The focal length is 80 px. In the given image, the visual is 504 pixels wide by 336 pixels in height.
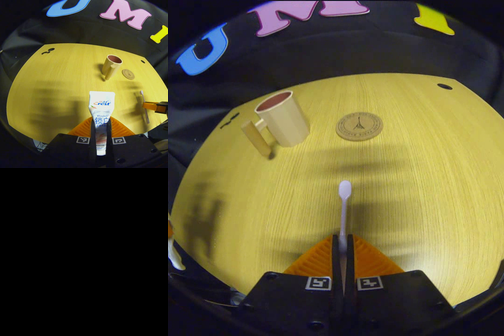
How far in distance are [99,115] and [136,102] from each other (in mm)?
279

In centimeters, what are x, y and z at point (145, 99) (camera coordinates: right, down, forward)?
(32.2, 9.6, 28.9)

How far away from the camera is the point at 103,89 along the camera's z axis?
0.31 meters

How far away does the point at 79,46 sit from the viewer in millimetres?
531

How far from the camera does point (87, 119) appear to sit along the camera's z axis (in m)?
0.12

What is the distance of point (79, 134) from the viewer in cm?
8.0

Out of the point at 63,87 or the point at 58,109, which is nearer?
the point at 58,109

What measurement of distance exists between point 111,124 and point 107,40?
2.154 feet

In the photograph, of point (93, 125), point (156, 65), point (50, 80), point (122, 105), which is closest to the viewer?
point (93, 125)

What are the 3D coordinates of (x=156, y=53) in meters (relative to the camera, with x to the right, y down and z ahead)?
(0.765, -0.409, 0.462)

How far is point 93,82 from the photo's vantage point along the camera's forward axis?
1.082 ft

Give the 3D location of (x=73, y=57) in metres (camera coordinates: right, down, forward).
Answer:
(-0.068, -0.179, 0.429)

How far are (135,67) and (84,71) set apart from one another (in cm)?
40.2

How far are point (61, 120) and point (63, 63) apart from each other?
1.041 feet

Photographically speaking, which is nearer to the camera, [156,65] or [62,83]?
[62,83]

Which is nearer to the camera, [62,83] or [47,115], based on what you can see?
[47,115]

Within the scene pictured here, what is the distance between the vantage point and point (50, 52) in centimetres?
45.5

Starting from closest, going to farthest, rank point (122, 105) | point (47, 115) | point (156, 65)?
point (47, 115) < point (122, 105) < point (156, 65)

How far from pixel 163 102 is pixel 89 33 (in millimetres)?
665

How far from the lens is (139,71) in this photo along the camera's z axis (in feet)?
1.42

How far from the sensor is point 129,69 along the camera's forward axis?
424 mm

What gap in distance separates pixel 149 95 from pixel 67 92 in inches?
17.30

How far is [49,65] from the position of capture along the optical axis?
37.4cm
